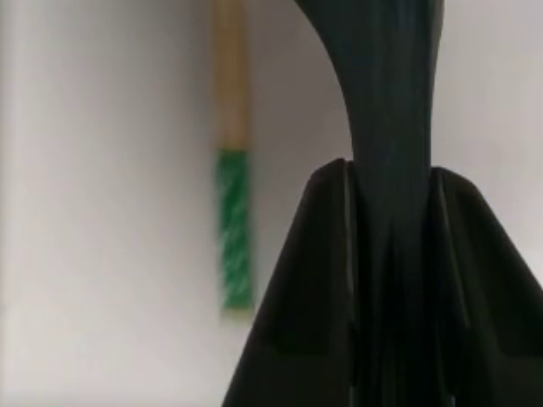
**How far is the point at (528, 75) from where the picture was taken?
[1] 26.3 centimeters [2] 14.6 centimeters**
1

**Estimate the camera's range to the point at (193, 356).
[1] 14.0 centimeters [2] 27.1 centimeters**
2

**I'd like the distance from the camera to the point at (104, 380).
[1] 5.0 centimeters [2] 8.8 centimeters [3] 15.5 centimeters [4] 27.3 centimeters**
4

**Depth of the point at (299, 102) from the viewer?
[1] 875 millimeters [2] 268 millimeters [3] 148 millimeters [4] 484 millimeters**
2

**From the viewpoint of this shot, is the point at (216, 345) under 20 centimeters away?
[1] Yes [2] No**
2

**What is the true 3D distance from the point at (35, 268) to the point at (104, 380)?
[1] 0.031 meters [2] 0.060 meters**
2

